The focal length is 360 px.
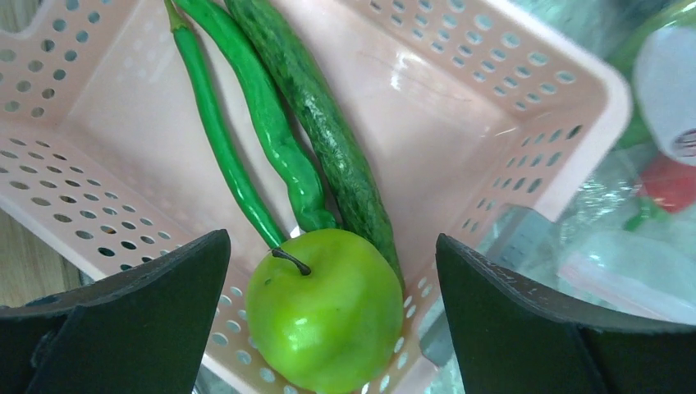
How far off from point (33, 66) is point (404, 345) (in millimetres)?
272

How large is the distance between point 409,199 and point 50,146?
0.24m

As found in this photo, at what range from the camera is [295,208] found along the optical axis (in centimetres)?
21.2

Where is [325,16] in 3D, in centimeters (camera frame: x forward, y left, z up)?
(23.4, 1.4, 12.2)

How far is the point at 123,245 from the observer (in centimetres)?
19.9

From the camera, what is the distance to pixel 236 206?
0.804 ft

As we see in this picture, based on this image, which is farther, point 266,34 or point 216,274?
point 266,34

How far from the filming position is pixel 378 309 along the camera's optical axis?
16.5 cm

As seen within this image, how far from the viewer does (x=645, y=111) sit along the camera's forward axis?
0.533 feet

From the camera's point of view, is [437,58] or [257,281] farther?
[437,58]

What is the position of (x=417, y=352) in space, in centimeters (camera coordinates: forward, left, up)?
(15.9, -3.2, -6.9)

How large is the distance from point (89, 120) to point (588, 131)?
0.30 meters

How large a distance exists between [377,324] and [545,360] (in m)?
0.10

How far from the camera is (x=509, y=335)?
82mm

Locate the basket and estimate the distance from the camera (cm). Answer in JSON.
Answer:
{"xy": [428, 98], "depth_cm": 23.0}

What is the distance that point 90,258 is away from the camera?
0.17m

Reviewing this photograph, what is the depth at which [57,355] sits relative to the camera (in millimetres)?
61

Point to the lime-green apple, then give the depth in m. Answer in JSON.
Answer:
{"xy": [328, 321], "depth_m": 0.154}

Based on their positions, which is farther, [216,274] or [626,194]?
[626,194]
